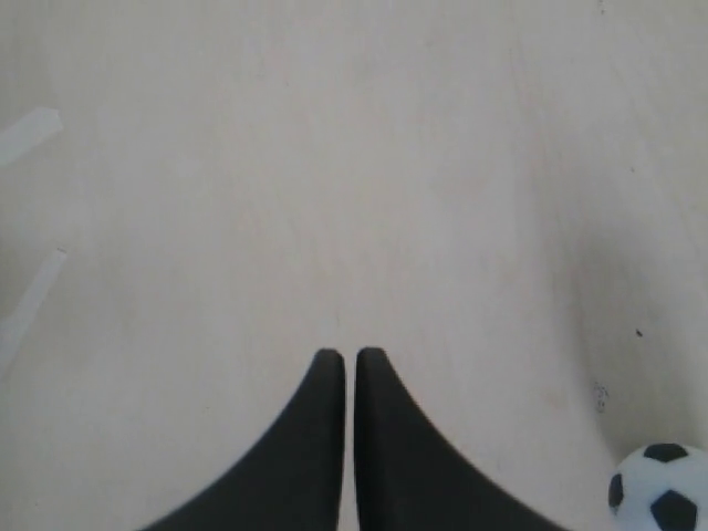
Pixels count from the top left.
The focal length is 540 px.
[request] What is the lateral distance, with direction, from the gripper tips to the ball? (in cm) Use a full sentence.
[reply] The left/right gap between the gripper fingers and the ball measures 8.0cm to the right.
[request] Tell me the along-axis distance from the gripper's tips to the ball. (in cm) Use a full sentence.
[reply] Ignoring sideways offset, the ball is ahead of the fingertips along the tool axis by 0.8cm.
